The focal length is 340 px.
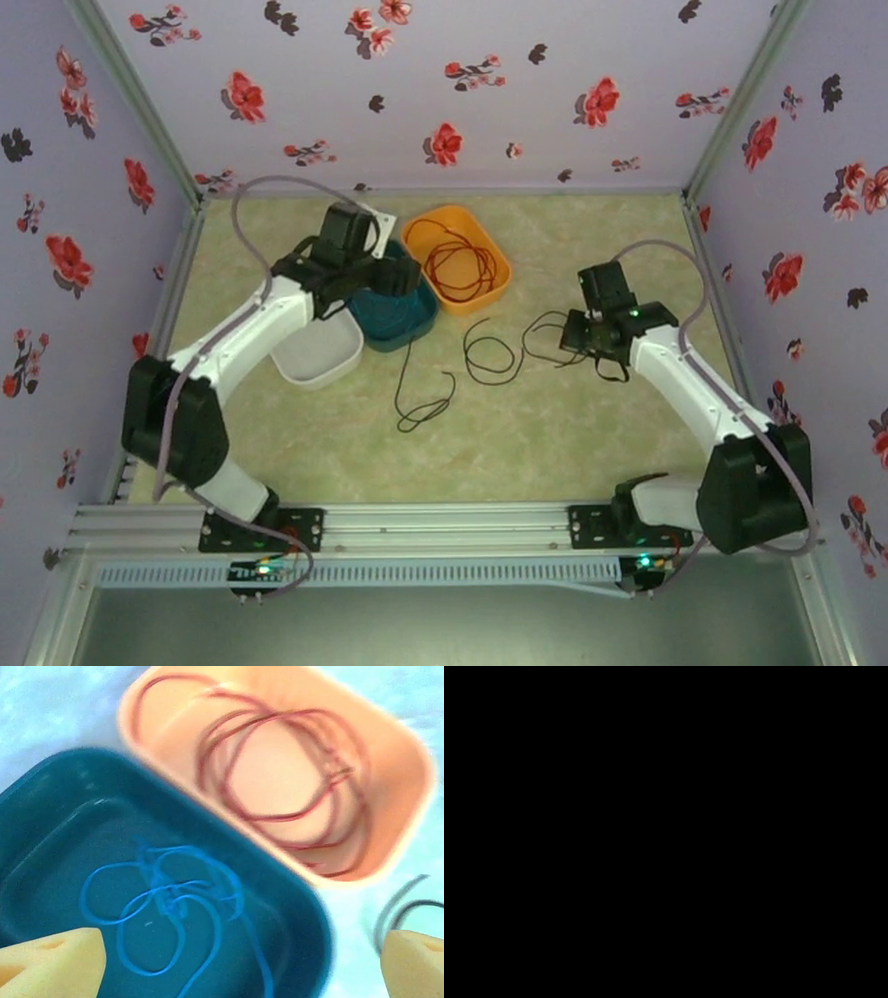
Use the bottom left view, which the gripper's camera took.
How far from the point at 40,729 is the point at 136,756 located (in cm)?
14.1

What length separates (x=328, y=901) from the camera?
290 mm

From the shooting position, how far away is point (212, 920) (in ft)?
0.90

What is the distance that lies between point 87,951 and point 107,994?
7.59 inches

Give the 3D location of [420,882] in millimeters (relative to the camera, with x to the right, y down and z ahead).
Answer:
(181, 47, 300)

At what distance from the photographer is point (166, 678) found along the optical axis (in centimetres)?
29.0

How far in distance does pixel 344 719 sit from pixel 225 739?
0.11 meters

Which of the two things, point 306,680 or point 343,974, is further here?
point 306,680

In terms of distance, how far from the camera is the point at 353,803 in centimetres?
31.6

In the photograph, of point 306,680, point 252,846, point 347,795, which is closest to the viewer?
point 252,846

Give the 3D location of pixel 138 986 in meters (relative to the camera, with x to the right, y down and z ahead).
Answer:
(-0.061, 0.114, 0.255)

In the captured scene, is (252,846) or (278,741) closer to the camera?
(252,846)

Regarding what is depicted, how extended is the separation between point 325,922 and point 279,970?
2.68 inches

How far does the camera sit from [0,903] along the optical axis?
0.26 metres

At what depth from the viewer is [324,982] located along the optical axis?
0.677 ft

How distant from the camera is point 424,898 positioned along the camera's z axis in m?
0.29

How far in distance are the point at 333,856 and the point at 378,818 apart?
57mm

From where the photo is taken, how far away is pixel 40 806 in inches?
10.19

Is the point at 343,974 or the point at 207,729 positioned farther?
the point at 207,729

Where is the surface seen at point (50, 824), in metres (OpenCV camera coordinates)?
(-0.138, -0.006, 0.278)

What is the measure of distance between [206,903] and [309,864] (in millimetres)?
95

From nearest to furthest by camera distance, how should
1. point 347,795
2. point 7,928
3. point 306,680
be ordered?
point 7,928 → point 306,680 → point 347,795

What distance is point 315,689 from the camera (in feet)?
0.98
